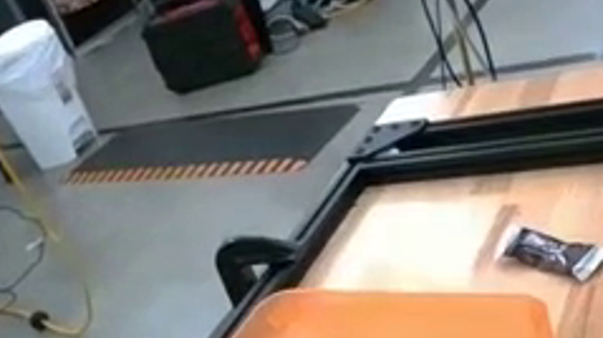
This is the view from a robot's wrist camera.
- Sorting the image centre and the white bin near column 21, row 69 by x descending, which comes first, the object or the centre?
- The centre.
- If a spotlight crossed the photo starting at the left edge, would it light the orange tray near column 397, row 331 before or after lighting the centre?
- After.
